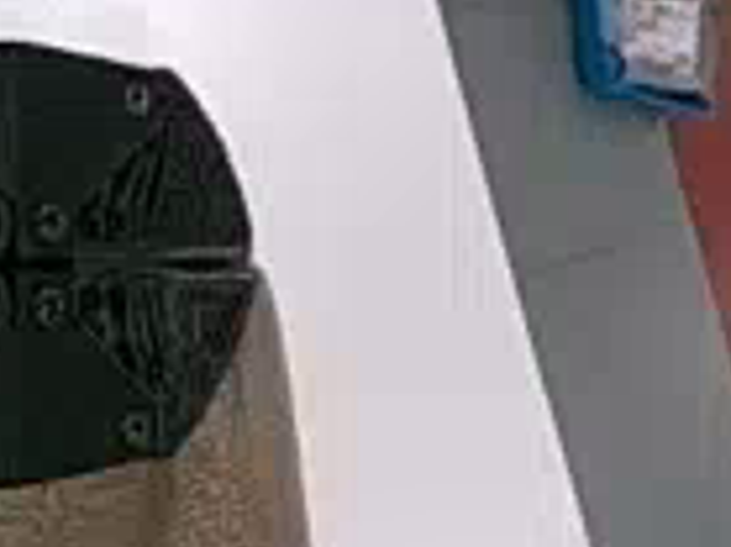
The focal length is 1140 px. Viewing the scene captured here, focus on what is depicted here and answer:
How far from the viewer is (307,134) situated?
355 mm

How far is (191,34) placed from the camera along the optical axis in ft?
1.099

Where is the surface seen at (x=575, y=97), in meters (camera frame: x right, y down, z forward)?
(0.347, -0.291, 1.855)

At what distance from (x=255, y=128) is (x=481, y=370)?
4.34 inches

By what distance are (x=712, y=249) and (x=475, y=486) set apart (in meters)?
1.816

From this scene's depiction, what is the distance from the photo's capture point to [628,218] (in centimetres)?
189.9

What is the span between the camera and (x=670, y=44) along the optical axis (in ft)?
6.076

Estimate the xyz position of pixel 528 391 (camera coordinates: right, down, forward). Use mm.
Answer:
(58, 42, 399)

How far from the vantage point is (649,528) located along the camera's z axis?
1.790 meters

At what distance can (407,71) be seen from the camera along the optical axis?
15.22 inches

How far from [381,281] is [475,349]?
4.5cm

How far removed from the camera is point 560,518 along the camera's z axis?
40.0 centimetres

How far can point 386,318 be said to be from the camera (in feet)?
1.192

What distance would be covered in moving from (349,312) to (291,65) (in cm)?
7.6

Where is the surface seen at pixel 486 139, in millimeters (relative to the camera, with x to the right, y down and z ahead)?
(180, -197, 1679)

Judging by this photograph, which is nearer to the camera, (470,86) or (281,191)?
(281,191)

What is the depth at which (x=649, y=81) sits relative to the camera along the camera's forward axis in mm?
1849

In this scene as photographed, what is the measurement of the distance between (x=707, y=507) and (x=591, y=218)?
55.2 cm

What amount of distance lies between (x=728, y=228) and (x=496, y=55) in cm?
68.8
